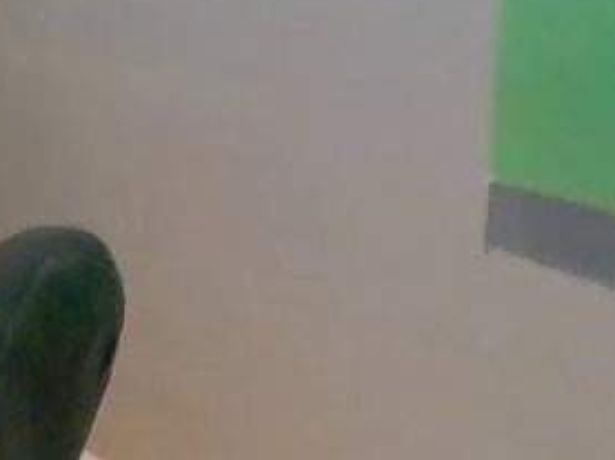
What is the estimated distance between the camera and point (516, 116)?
1.509ft

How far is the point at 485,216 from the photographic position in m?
0.51

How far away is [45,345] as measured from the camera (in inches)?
3.18

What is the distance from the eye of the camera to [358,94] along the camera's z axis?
519mm

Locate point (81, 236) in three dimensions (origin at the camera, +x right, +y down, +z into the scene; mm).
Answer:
(-23, 1, 94)

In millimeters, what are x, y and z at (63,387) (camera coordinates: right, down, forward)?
(-23, 15, 85)

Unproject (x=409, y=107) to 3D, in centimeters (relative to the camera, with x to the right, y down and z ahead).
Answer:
(5.7, -6.9, 50.3)

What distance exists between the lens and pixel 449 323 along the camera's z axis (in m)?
0.57

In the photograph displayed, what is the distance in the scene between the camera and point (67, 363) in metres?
0.09

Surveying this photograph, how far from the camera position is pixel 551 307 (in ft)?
1.70

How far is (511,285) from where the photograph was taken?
52.7 cm

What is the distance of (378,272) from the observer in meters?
0.58
